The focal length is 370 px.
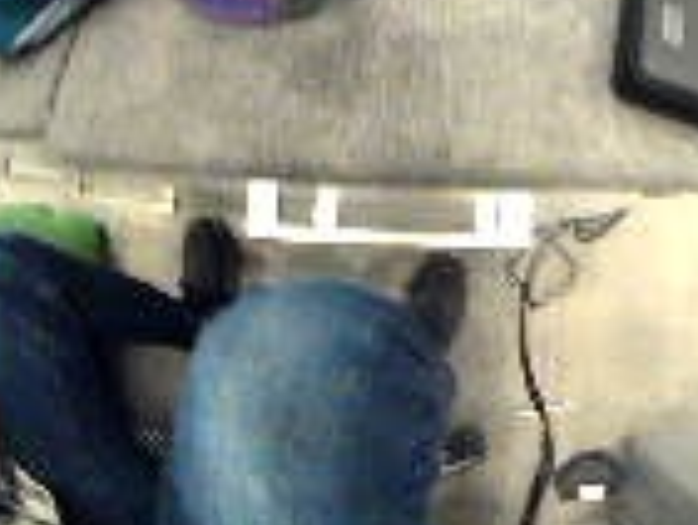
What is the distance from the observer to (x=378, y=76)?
151mm

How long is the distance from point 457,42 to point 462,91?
2.4 cm

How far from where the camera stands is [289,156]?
161 millimetres

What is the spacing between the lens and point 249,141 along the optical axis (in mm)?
166

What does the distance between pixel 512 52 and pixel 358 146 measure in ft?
0.26

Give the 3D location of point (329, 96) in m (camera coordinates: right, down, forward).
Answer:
(-0.012, -0.070, 0.157)

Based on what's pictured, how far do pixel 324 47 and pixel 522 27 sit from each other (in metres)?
0.09

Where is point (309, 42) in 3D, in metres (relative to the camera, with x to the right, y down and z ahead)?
(-0.025, -0.098, 0.159)

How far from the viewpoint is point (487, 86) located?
138 mm

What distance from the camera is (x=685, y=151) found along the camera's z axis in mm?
111

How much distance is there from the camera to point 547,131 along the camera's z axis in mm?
132

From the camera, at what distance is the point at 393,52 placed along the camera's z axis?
14.9 centimetres

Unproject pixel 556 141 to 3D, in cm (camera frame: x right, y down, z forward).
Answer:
(8.3, -4.9, 13.1)

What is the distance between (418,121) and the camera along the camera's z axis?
0.485 feet

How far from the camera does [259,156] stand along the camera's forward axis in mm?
164

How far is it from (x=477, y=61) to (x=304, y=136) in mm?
82
